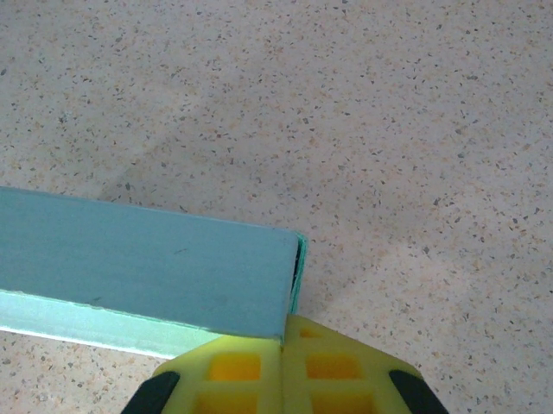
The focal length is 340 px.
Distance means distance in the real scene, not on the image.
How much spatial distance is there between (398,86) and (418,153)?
2.00 inches

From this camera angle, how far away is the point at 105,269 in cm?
8.4

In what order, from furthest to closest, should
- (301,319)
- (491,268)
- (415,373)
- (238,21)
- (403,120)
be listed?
(238,21)
(403,120)
(491,268)
(301,319)
(415,373)

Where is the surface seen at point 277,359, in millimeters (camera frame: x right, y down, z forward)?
(0, 30, 68)

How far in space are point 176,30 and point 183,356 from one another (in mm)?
250

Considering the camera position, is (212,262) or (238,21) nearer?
(212,262)

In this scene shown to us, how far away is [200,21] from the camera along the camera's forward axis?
252 millimetres

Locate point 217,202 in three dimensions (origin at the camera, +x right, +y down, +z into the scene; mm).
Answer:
(-38, -5, 213)

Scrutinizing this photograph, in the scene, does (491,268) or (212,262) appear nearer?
(212,262)

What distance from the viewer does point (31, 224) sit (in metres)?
0.09

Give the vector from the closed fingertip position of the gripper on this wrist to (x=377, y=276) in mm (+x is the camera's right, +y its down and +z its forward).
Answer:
(57, 4, 105)

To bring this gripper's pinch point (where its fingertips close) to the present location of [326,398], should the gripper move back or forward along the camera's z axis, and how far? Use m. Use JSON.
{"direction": "back", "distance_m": 0.035}

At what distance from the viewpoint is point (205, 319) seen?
0.249 ft

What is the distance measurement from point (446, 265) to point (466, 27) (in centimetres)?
17.7

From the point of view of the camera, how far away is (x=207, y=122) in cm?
22.8

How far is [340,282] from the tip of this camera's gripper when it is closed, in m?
0.11

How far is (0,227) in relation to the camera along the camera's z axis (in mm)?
94

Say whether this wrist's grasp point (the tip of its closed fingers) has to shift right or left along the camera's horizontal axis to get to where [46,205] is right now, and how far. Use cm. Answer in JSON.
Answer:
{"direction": "left", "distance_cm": 7.1}

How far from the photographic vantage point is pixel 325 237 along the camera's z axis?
8.07 inches

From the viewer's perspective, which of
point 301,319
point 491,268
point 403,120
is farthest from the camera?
point 403,120

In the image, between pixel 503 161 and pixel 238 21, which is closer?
pixel 503 161

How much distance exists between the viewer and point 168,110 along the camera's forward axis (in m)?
0.23

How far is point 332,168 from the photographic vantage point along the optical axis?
21.7 centimetres

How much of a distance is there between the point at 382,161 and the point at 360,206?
0.03 metres

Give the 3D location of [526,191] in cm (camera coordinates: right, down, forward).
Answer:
(15.6, -1.2, 20.9)

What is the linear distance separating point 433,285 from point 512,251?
5.4 centimetres

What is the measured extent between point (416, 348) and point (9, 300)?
185 mm
